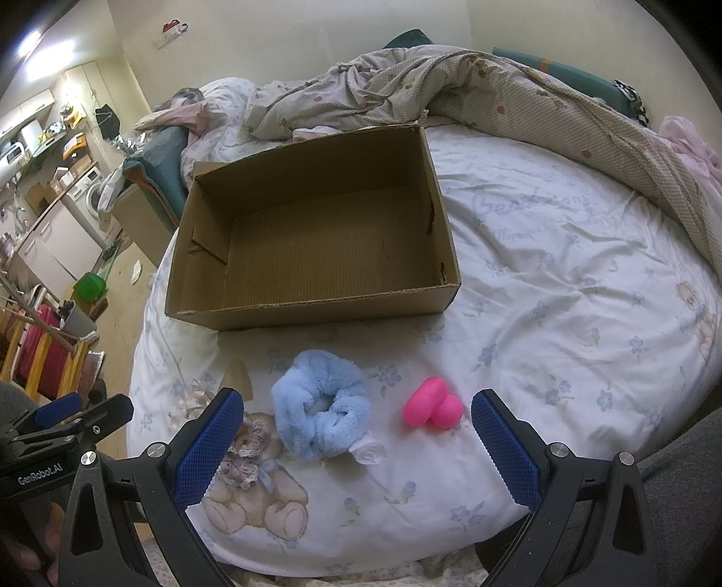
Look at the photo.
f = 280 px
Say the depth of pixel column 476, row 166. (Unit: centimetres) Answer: 42.8
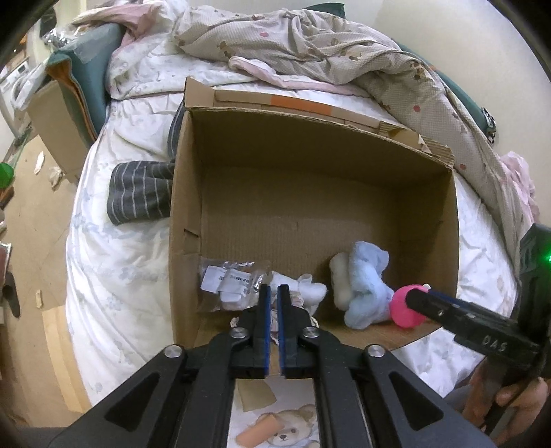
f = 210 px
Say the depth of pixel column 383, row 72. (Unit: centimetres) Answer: 46.5
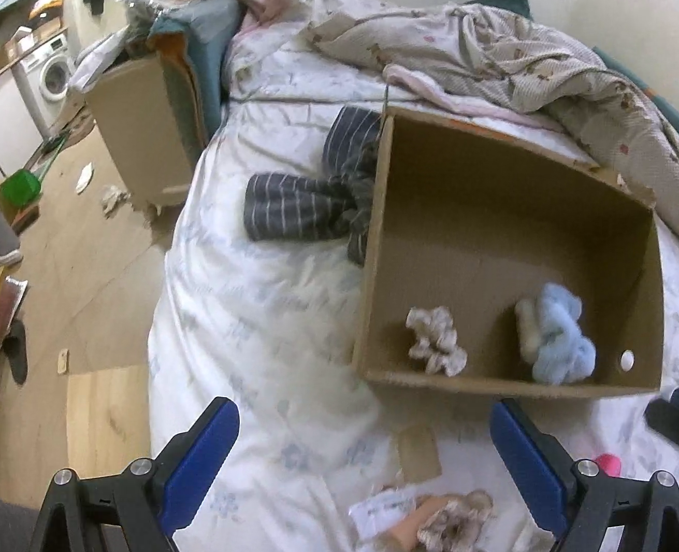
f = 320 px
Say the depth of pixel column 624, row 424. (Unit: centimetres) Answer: 22.0
